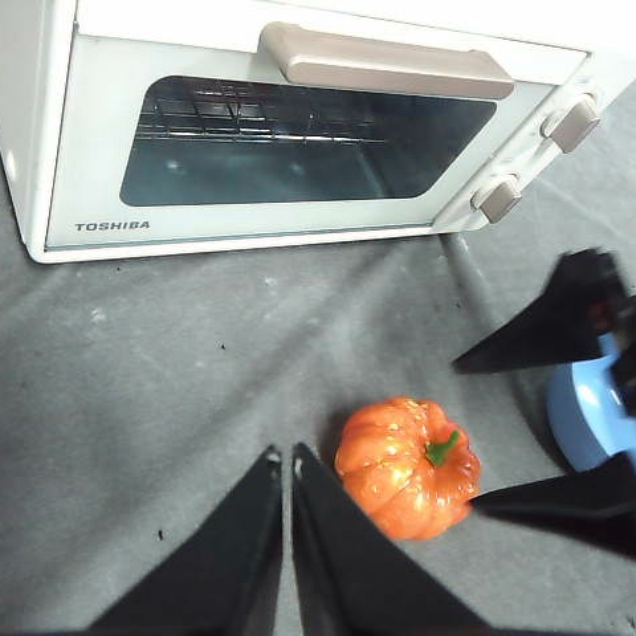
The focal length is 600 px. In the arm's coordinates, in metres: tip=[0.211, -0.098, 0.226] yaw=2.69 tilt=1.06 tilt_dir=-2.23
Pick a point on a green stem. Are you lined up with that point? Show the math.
Green stem: pixel (435, 451)
Going straight down, the gripper lands at: (137, 630)
Gap right in the picture ~ 0.146 m
Gap up in the picture ~ 0.092 m
Picture right, in the arm's axes = (cos(yaw), sin(yaw)) = (cos(2.69), sin(2.69)) = (-0.900, 0.436)
Picture up, in the arm's axes = (-sin(yaw), cos(yaw)) = (-0.436, -0.900)
Move = gap right * picture right + gap up * picture up = 0.146 * (-0.900, 0.436) + 0.092 * (-0.436, -0.900) = (-0.172, -0.019) m
New position = tip + move = (0.211, -0.098) + (-0.172, -0.019) = (0.039, -0.117) m
Distance to move = sqrt((-0.172)**2 + (-0.019)**2) = 0.173 m
Lined up (within 0.02 m)? 0.173 >= 0.02, so no
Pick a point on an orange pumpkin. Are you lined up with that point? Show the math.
Orange pumpkin: pixel (406, 463)
Going straight down, the gripper lands at: (137, 630)
Gap right in the picture ~ 0.124 m
Gap up in the picture ~ 0.080 m
Picture right, in the arm's axes = (cos(yaw), sin(yaw)) = (cos(2.69), sin(2.69)) = (-0.900, 0.436)
Picture up, in the arm's axes = (-sin(yaw), cos(yaw)) = (-0.436, -0.900)
Move = gap right * picture right + gap up * picture up = 0.124 * (-0.900, 0.436) + 0.080 * (-0.436, -0.900) = (-0.146, -0.018) m
New position = tip + move = (0.211, -0.098) + (-0.146, -0.018) = (0.065, -0.116) m
Distance to move = sqrt((-0.146)**2 + (-0.018)**2) = 0.147 m
Lined up (within 0.02 m)? 0.147 >= 0.02, so no
